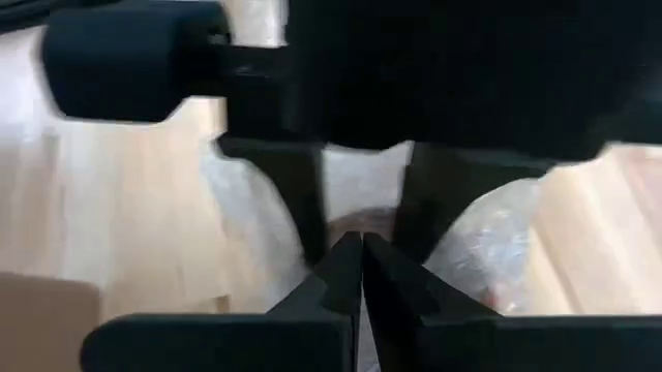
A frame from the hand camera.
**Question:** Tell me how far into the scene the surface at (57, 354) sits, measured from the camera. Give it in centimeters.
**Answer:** Roughly 19.1 centimeters.

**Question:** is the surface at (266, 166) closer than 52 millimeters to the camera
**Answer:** No.

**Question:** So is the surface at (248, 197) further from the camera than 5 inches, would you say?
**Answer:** Yes.

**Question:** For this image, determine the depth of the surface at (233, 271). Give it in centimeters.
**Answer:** Roughly 24.5 centimeters.

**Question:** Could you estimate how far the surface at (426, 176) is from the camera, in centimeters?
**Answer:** Roughly 12.1 centimeters.

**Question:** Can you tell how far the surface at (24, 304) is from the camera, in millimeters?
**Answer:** Roughly 178 millimeters.

